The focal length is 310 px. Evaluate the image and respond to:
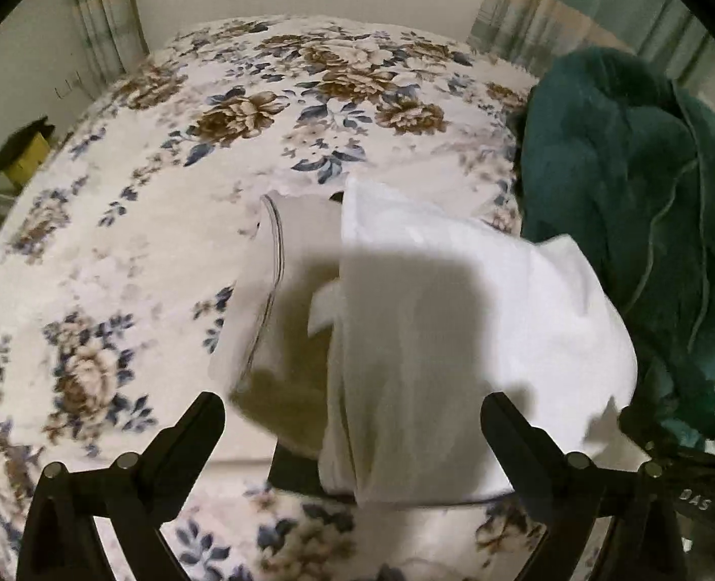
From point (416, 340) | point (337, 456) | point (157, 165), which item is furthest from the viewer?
point (157, 165)

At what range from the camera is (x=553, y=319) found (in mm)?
177

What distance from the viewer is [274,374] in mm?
132

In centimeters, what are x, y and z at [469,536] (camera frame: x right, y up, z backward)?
(12.7, -27.0, -24.9)

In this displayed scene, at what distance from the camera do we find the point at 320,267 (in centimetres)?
15.5

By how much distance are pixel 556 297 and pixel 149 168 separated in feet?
1.73

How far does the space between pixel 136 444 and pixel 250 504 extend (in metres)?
0.14

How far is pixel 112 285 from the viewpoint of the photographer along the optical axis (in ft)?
0.97

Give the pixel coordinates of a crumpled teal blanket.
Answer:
(628, 185)

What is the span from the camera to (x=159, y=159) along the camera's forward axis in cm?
38.2

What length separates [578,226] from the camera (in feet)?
1.12

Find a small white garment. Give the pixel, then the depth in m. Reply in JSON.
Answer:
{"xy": [450, 312], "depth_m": 0.158}

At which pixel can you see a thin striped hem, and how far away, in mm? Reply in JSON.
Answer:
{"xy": [282, 241], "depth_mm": 160}

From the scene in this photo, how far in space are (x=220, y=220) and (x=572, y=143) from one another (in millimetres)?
504

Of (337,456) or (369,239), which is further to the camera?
(369,239)

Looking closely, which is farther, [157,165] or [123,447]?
[157,165]

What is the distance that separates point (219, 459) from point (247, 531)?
0.08m

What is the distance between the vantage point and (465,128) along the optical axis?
474mm

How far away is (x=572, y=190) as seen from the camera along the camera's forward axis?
33.9 centimetres

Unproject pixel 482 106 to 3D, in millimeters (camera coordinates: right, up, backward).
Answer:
(257, 378, -520)

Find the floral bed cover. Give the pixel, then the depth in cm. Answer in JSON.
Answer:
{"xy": [121, 241], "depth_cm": 32.0}
